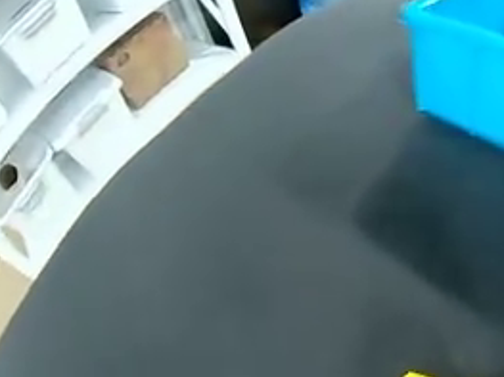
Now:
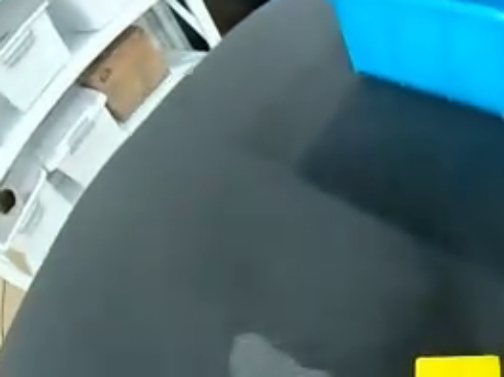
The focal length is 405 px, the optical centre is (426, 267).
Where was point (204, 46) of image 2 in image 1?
[226, 43]
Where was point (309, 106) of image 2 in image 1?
[361, 139]
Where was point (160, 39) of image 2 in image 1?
[182, 29]
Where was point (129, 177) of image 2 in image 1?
[145, 187]
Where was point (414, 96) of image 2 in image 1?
[480, 147]
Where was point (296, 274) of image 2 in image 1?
[342, 340]
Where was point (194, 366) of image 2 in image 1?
out of view
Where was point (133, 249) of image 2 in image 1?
[145, 276]
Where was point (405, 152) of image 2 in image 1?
[470, 211]
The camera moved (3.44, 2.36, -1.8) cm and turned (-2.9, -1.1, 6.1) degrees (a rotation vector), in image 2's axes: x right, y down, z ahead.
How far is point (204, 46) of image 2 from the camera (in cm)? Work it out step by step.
Same point in image 1: (226, 43)
Lens distortion: too large to triangulate
Estimated depth ≈ 128.4 cm
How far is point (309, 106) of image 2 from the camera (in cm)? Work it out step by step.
Same point in image 1: (361, 139)
Lens distortion: too large to triangulate
Estimated depth ≈ 24.4 cm
